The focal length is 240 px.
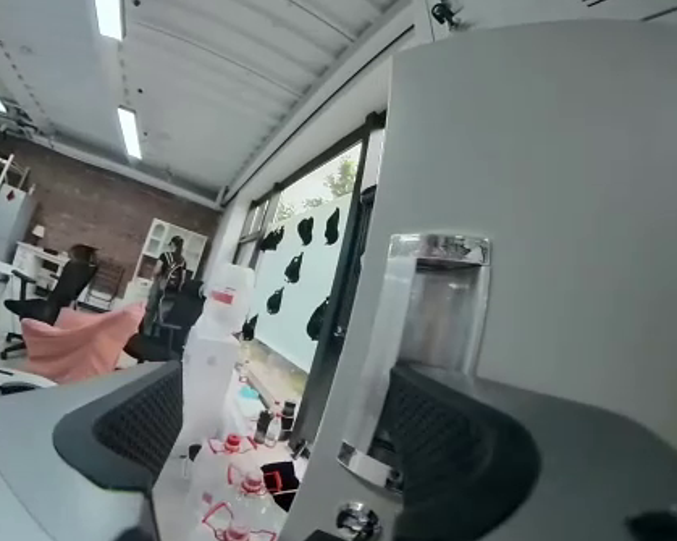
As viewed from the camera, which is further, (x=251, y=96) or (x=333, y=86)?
(x=251, y=96)

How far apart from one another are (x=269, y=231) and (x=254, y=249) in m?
0.371

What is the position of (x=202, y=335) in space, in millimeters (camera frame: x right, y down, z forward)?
(-791, 406, 1293)

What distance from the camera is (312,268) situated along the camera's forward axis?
1753 millimetres

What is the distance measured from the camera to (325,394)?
4.249ft

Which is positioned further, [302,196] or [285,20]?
[302,196]

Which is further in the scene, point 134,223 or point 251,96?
point 134,223

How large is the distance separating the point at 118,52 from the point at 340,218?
2.537 meters

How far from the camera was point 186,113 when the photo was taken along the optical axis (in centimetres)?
197.1

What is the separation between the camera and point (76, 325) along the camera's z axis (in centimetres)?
103.8

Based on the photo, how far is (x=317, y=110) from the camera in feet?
5.533

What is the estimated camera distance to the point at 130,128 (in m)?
1.737

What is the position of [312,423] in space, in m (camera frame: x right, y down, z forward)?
(-0.113, 0.856, 1.257)

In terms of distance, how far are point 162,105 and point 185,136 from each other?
546 mm

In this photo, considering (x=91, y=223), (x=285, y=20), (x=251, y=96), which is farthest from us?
(x=91, y=223)

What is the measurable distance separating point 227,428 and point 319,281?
1.120 metres

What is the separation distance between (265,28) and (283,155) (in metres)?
1.201

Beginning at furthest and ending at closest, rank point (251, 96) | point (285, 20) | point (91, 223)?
point (91, 223) → point (251, 96) → point (285, 20)

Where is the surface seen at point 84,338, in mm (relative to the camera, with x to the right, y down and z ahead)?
(-1418, 446, 921)

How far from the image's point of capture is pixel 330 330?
4.296 feet

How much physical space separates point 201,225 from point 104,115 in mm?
2333

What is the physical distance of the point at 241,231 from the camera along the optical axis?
345.8cm

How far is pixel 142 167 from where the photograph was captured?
9.685 ft
